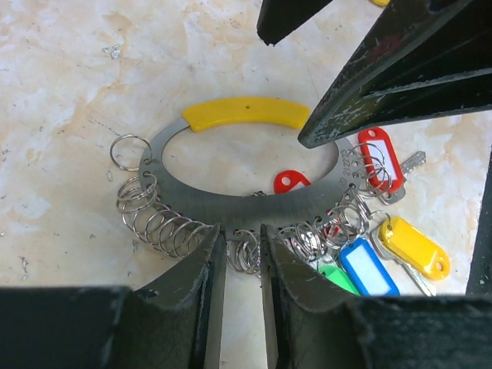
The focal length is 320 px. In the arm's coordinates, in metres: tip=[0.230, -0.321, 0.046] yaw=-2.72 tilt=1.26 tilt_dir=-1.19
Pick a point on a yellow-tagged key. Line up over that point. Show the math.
Yellow-tagged key: at (401, 238)
Spot straight below the gripper: (238, 246)
Offset right in the picture ≈ 0.099 m
Offset up in the picture ≈ 0.008 m
Picture right, in the arm's axes = (cos(yaw), sin(yaw)) = (cos(-2.72), sin(-2.72)) = (-0.912, -0.409)
Picture up, in the arm's axes = (-sin(yaw), cos(yaw)) = (0.409, -0.912)
Move = offset right × picture right + offset up × picture up = 0.099 × (-0.912, -0.409) + 0.008 × (0.409, -0.912) = (-0.087, -0.048) m
Target = tip + move = (0.230, -0.321) + (-0.087, -0.048) = (0.143, -0.369) m
Distance to move = √((-0.087)² + (-0.048)²) = 0.099 m
Already lined up (within 0.02 m)? 0.099 ≥ 0.02, so no
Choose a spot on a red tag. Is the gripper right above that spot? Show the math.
Red tag: at (293, 178)
Spot straight below the gripper: (238, 246)
Offset right in the picture ≈ 0.034 m
Offset up in the picture ≈ 0.044 m
Picture right, in the arm's axes = (cos(yaw), sin(yaw)) = (cos(-2.72), sin(-2.72)) = (-0.912, -0.409)
Picture up, in the arm's axes = (-sin(yaw), cos(yaw)) = (0.409, -0.912)
Move = offset right × picture right + offset up × picture up = 0.034 × (-0.912, -0.409) + 0.044 × (0.409, -0.912) = (-0.013, -0.054) m
Target = tip + move = (0.230, -0.321) + (-0.013, -0.054) = (0.217, -0.375) m
Distance to move = √((-0.013)² + (-0.054)²) = 0.056 m
Lined up (within 0.02 m)? 0.056 ≥ 0.02, so no
